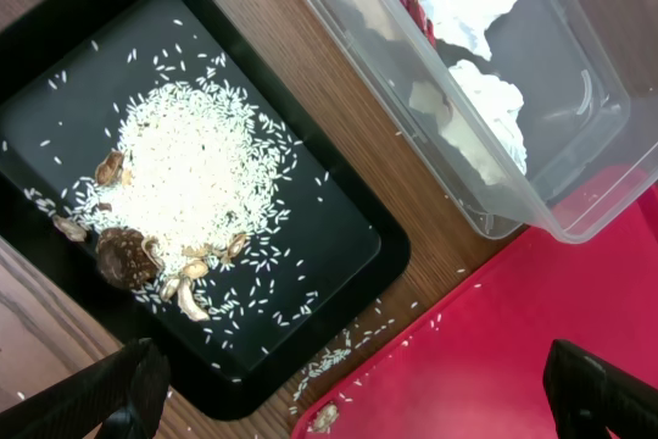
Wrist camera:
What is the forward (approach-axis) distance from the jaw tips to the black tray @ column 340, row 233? About 0.207 m.
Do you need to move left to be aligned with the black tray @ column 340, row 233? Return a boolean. True
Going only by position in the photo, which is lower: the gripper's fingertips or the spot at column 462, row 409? The spot at column 462, row 409.
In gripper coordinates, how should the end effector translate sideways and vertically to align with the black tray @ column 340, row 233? Left 0.012 m; down 0.076 m.
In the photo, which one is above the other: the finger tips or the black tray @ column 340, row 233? The black tray @ column 340, row 233.
